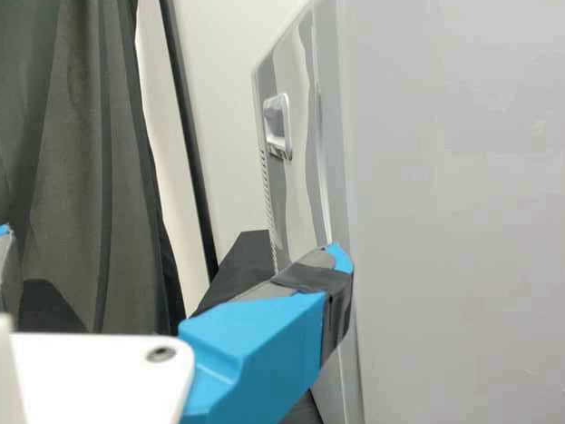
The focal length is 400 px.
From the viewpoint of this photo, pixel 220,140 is 97.7 cm away.
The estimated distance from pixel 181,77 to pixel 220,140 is 17.4 cm.
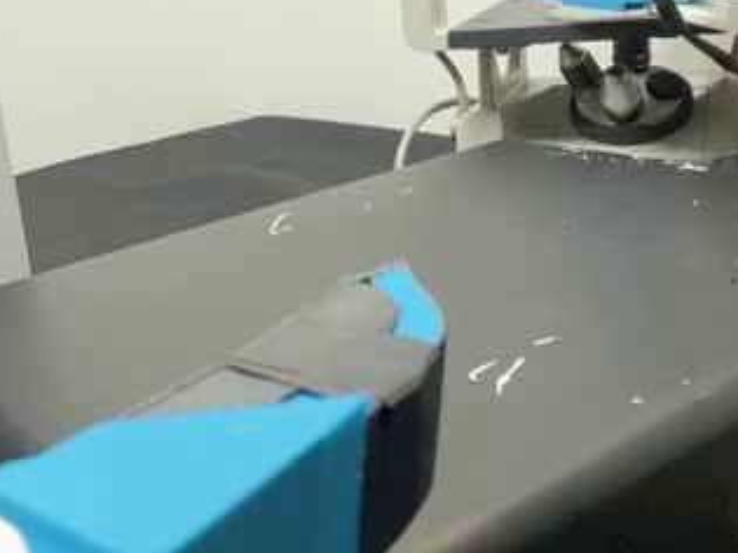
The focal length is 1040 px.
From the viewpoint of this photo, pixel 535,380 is 28.1 cm away.
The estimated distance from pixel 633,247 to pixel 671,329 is 6.8 cm.
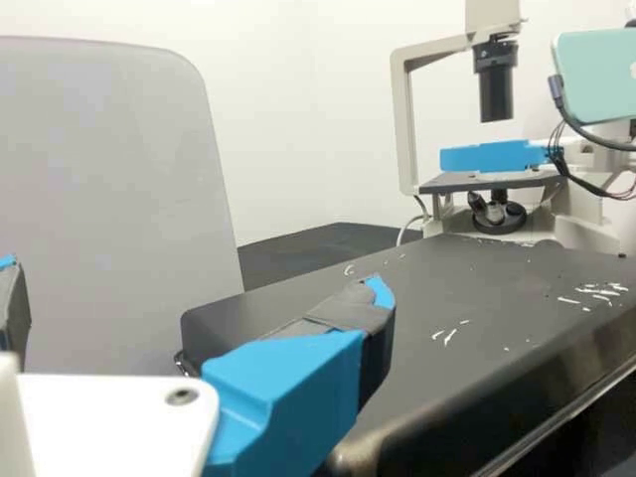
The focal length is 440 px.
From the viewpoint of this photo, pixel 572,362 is 25.9 cm away.
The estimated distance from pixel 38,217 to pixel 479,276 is 34.8 cm.
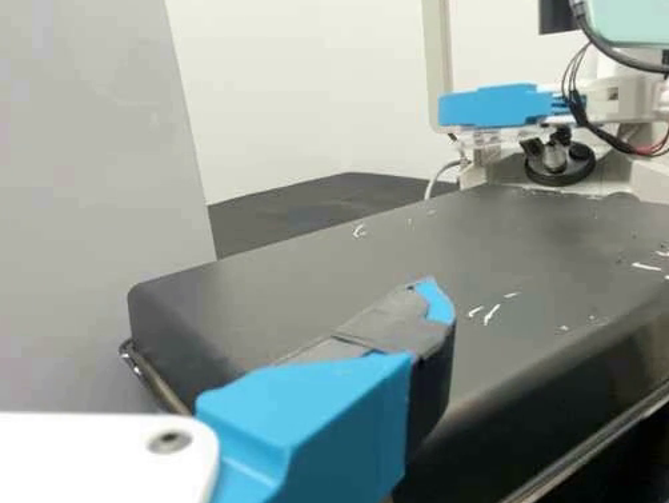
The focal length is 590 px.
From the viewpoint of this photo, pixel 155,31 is 40.1 cm away.
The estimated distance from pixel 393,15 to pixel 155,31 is 83.4 cm.
